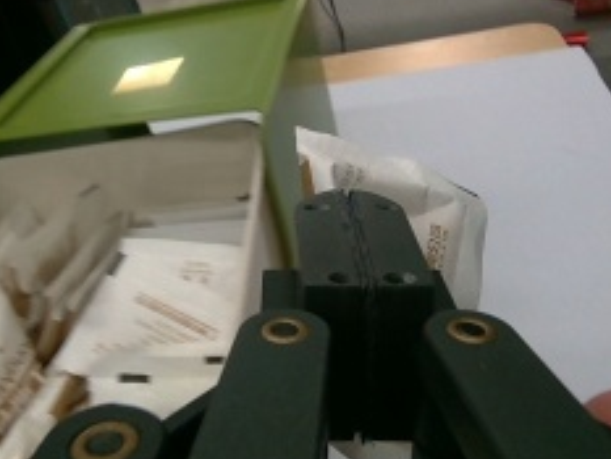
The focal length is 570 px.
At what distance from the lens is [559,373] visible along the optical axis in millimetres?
244

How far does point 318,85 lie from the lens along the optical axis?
30.1cm

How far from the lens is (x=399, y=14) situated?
2.149 meters

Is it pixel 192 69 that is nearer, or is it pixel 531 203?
pixel 192 69

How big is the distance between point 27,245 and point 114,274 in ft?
0.116

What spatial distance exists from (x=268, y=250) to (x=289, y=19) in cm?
12.5

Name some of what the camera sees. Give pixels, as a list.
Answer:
- white paper packet (431, 211)

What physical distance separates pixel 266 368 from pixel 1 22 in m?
1.590

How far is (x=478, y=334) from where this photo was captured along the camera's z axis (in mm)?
73

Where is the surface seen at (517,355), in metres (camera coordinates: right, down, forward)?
(0.025, 0.015, 0.067)

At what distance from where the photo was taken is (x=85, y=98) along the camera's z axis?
0.808ft

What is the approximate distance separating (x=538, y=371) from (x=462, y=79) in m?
0.403

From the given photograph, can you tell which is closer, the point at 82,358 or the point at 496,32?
the point at 82,358

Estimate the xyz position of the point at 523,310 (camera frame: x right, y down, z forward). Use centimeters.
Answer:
(10.2, 3.8, 27.1)

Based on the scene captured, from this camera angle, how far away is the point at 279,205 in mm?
205

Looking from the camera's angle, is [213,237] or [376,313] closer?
[376,313]

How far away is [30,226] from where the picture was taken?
252mm

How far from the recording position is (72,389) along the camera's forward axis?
0.211 m
